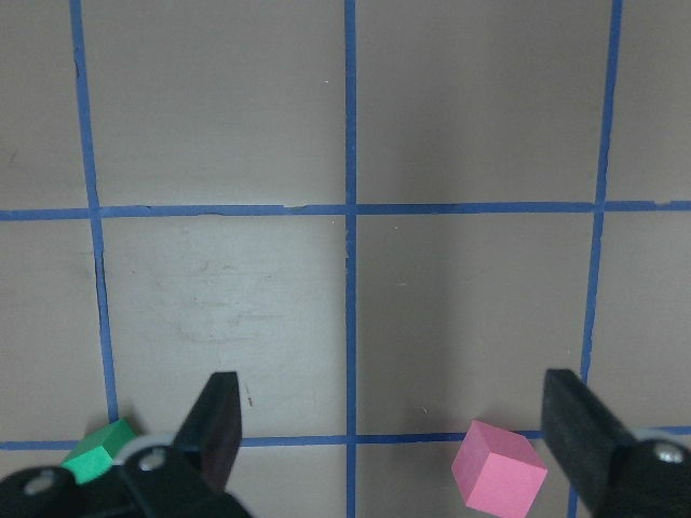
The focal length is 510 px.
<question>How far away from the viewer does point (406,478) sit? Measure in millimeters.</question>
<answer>Around 531 mm.</answer>
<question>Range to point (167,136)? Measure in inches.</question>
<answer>Around 18.1 in.</answer>
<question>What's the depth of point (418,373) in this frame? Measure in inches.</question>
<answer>Around 20.1 in.</answer>
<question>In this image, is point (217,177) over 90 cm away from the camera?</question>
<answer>No.</answer>
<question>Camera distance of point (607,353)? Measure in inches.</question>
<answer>Around 20.3 in.</answer>
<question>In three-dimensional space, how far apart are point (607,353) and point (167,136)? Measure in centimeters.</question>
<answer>Around 48.0 cm.</answer>
